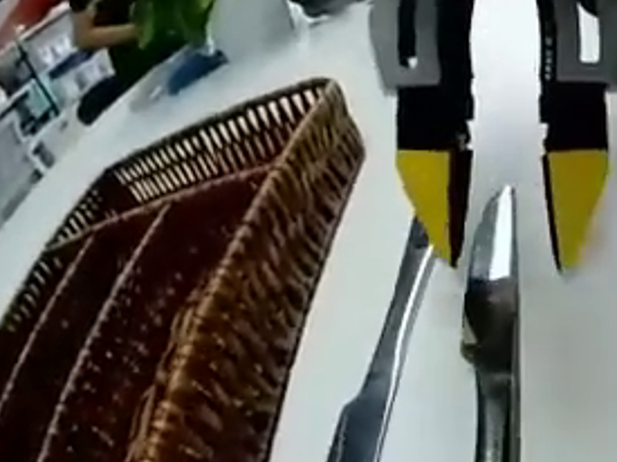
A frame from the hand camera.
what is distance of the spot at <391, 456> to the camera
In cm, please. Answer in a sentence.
The depth of the spot at <391, 456> is 14.3 cm.
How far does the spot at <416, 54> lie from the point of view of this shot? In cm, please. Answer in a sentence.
The spot at <416, 54> sits 15.0 cm from the camera.
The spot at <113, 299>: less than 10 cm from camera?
No.
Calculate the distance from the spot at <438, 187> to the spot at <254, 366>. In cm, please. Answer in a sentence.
The direct distance between the spot at <438, 187> and the spot at <254, 366> works out to 9.5 cm.
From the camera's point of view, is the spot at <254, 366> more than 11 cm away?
Yes.
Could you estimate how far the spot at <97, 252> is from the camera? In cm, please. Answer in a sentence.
The estimated depth of the spot at <97, 252> from the camera is 30.4 cm.
